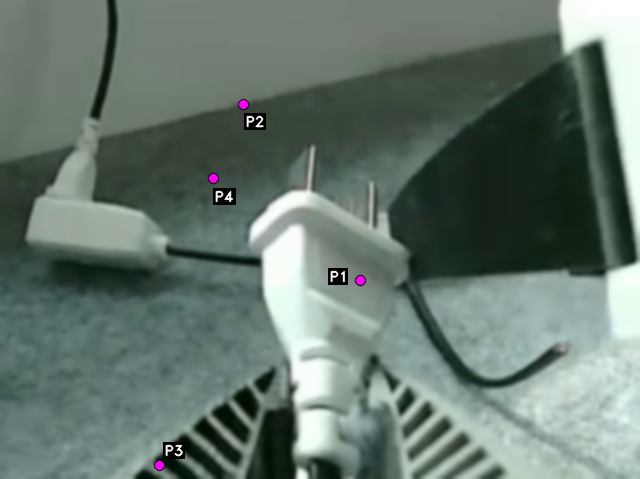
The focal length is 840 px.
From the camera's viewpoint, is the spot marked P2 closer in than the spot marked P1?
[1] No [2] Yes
[1]
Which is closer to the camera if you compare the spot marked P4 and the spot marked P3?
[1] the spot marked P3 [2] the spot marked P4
[1]
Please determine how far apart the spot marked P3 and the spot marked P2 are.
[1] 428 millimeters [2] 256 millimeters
[1]
